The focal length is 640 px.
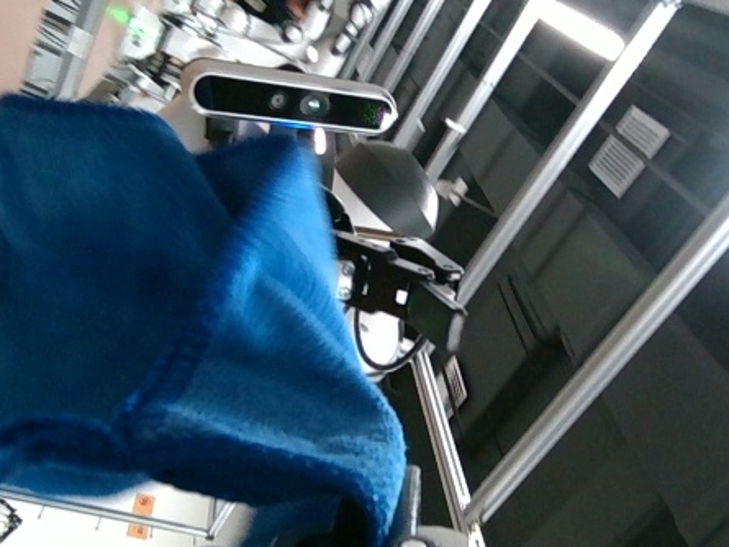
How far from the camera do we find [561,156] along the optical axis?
1.536 meters

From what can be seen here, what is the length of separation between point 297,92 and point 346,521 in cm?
20.5

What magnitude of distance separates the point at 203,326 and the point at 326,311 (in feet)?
0.102

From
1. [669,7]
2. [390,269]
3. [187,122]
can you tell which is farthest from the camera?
[669,7]

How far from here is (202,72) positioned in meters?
0.276

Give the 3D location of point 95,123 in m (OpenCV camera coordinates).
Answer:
(-0.061, -0.034, 0.150)

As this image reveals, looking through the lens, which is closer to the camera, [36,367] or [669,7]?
[36,367]

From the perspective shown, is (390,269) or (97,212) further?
(390,269)

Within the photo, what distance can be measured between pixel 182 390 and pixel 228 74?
18.9 cm

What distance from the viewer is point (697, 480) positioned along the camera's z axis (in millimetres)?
2291

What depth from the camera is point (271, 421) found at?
12.7 centimetres

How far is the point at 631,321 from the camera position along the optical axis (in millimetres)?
1064

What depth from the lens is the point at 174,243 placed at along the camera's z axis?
147 millimetres

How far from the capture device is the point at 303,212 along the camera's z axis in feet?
0.534

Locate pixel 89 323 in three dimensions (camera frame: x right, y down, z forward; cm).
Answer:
(-6.0, 1.1, 14.5)

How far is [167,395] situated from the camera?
121mm

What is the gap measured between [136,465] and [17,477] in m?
0.024

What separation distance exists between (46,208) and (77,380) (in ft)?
0.130

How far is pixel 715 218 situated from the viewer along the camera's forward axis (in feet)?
3.209

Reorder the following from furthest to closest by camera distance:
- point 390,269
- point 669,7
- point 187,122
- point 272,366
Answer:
1. point 669,7
2. point 390,269
3. point 187,122
4. point 272,366

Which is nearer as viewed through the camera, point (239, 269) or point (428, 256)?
point (239, 269)

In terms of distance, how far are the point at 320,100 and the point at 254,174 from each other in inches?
5.33

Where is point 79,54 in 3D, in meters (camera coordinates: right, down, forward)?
(-0.851, -0.657, 1.992)
